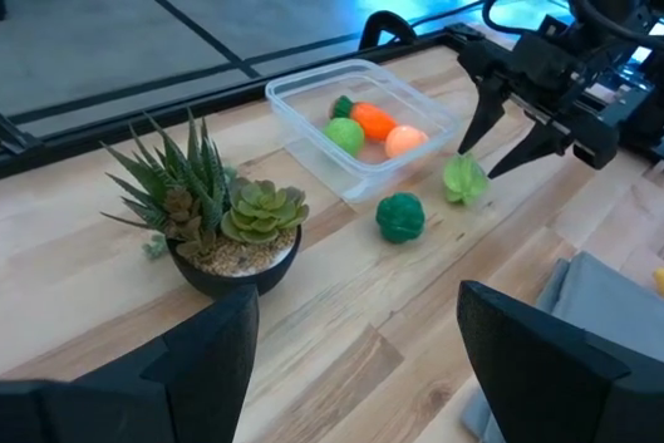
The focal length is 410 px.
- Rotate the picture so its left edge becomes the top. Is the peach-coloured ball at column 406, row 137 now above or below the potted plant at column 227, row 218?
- Below
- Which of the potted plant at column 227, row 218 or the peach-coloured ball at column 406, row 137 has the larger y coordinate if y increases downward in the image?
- The potted plant
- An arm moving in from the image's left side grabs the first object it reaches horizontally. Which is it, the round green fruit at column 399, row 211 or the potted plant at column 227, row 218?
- The potted plant
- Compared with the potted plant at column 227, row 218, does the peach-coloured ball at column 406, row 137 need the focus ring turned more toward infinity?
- Yes
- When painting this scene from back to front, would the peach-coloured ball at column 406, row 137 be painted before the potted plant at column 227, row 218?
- Yes
